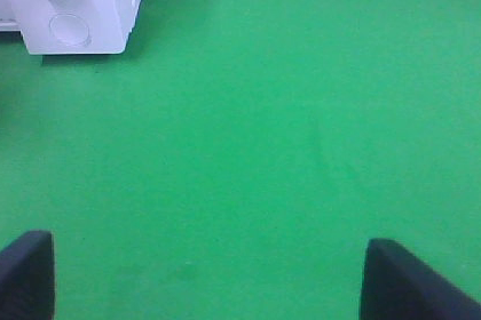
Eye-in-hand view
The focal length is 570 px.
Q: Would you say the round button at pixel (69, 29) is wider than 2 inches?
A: No
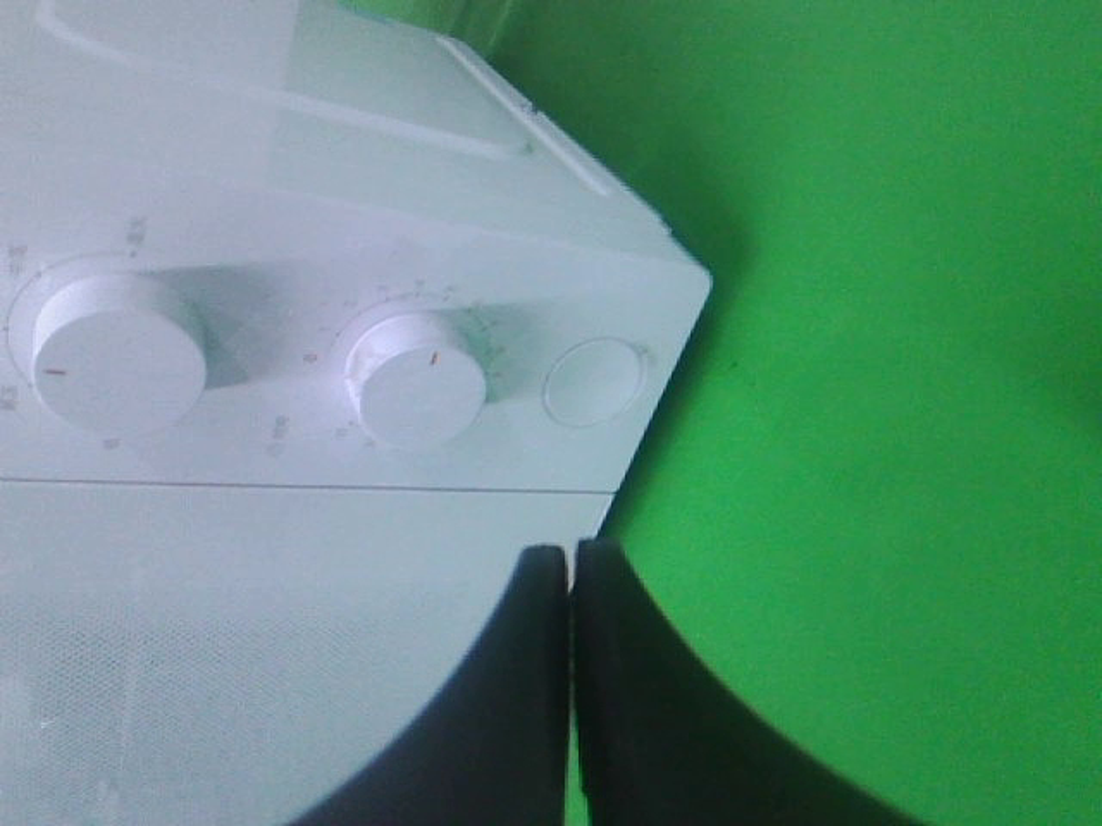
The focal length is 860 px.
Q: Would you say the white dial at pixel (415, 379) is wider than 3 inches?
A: No
